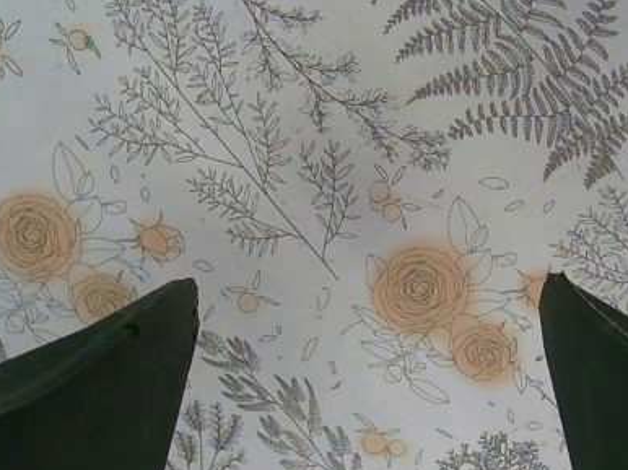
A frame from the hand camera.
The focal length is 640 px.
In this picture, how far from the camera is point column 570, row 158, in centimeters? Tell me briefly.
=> In camera coordinates, point column 570, row 158 has a depth of 26.5 centimeters.
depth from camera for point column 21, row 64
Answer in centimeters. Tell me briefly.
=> The distance between the lens and point column 21, row 64 is 27.6 centimeters.
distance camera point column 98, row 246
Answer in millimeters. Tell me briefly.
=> The distance from the camera to point column 98, row 246 is 291 millimeters.
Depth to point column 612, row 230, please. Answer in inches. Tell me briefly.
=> In this image, the depth of point column 612, row 230 is roughly 10.6 inches.
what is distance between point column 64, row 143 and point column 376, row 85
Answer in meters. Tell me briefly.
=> Measured in 3D, the distance from point column 64, row 143 to point column 376, row 85 is 0.136 meters.
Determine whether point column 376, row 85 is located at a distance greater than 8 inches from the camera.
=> Yes
